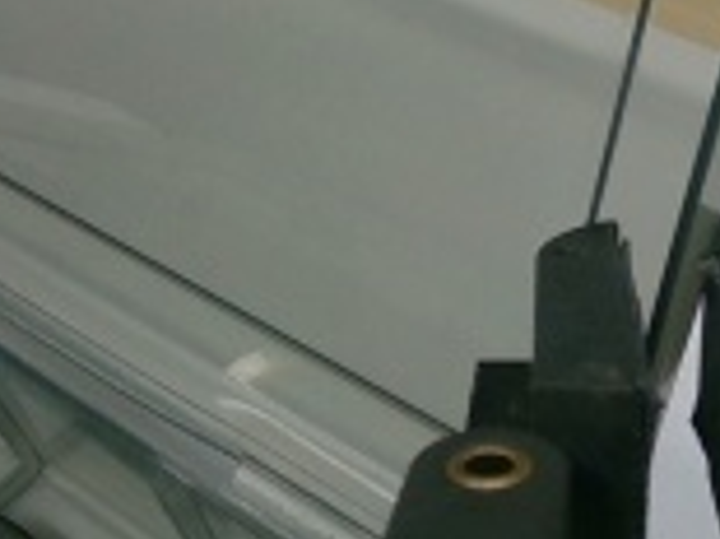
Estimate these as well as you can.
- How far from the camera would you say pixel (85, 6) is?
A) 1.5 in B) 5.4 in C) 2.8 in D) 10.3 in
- B) 5.4 in
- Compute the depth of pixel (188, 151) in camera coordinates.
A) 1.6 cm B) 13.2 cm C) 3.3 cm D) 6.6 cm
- B) 13.2 cm
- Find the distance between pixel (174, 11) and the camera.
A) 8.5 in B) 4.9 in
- B) 4.9 in
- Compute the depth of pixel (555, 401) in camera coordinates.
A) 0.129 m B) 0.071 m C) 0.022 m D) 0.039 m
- B) 0.071 m
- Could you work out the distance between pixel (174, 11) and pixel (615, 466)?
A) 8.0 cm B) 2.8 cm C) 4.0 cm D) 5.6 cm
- A) 8.0 cm
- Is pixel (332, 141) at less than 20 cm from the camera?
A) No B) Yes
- B) Yes
